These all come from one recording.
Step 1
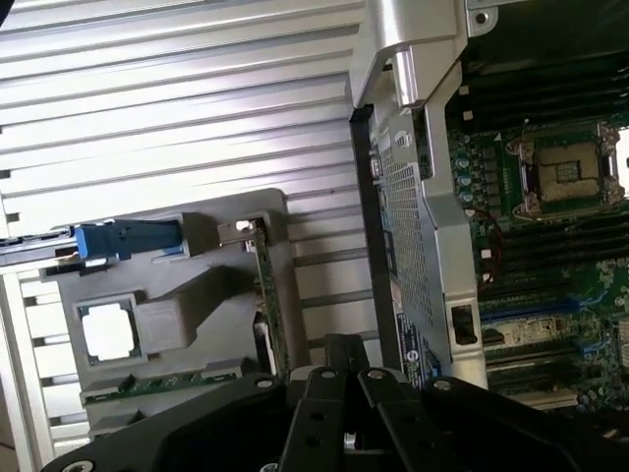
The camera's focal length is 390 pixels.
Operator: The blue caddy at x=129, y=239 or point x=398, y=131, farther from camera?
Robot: the blue caddy at x=129, y=239
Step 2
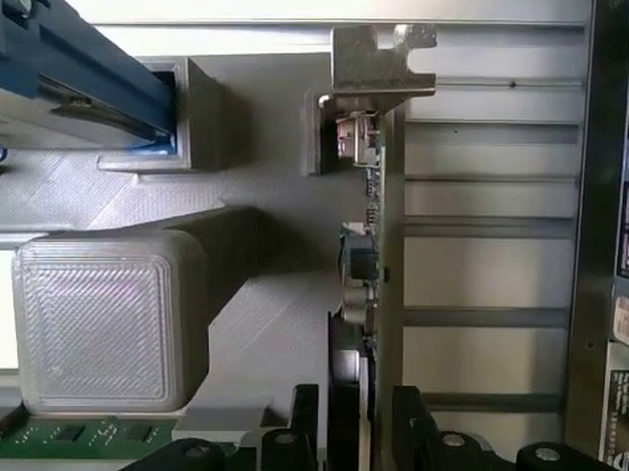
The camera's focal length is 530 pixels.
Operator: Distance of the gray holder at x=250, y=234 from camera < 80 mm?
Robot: no
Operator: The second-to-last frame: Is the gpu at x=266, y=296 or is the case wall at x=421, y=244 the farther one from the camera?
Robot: the gpu
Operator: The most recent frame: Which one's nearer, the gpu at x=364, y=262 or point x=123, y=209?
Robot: the gpu at x=364, y=262
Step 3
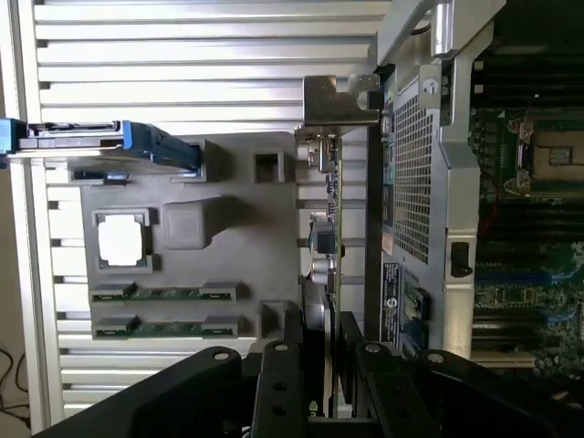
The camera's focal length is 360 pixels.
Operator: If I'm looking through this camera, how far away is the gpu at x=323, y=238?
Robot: 147 mm
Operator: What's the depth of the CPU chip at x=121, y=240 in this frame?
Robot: 348 mm
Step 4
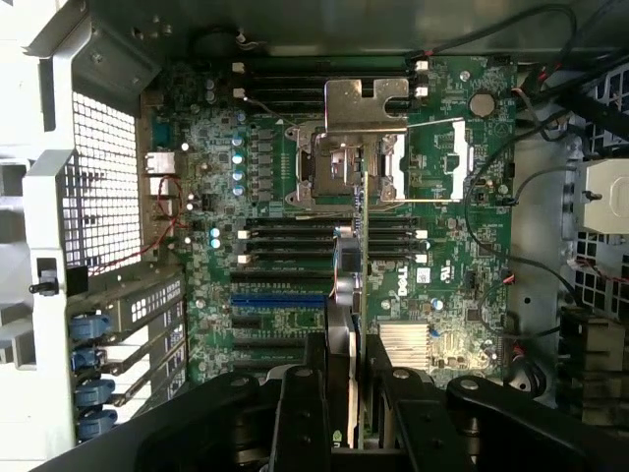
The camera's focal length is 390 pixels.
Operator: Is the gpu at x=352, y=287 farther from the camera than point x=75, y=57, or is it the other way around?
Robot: point x=75, y=57
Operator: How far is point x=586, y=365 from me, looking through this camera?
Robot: 265 mm
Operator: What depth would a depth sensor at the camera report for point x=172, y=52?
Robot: 309 mm
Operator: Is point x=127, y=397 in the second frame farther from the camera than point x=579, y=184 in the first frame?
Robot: no
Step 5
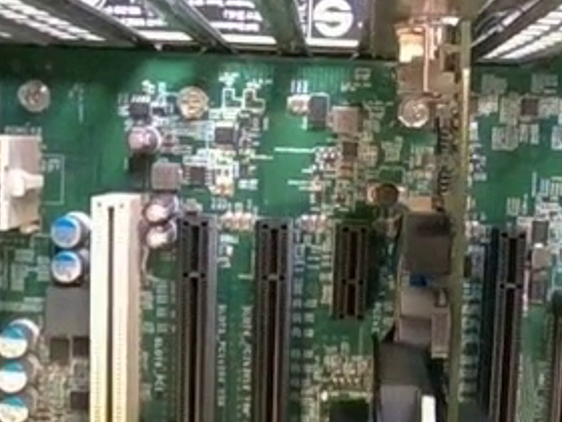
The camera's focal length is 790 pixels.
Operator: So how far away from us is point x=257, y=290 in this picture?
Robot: 206 mm
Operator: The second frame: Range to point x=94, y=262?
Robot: 80 mm
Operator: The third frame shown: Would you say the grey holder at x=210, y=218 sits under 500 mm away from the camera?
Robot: yes
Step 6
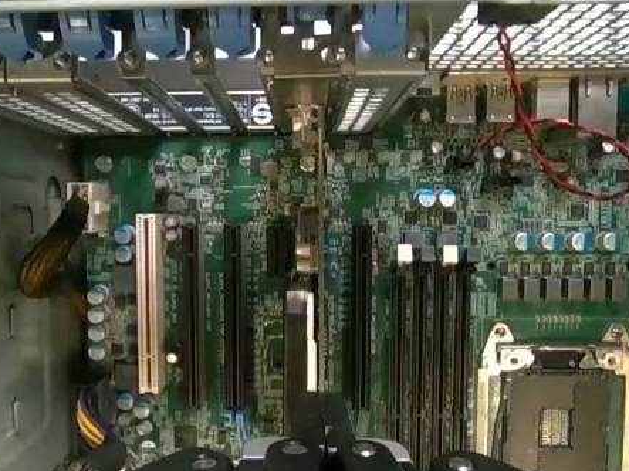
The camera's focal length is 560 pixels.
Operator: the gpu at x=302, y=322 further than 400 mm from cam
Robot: no
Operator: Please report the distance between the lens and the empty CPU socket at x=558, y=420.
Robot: 276 mm
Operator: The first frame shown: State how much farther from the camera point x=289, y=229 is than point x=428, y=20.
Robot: 180 mm
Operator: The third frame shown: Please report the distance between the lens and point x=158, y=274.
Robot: 367 mm
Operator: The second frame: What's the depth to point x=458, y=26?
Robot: 218 mm
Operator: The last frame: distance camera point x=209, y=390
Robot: 270 mm
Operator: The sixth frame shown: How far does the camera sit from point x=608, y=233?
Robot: 271 mm
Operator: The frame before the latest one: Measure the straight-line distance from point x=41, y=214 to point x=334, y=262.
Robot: 79 mm
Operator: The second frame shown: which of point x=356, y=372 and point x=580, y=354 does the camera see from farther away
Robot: point x=580, y=354
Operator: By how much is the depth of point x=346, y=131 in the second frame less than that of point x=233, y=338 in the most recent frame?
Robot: 116 mm
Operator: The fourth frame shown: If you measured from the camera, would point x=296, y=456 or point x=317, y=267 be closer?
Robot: point x=296, y=456
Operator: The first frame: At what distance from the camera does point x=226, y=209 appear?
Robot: 350 mm
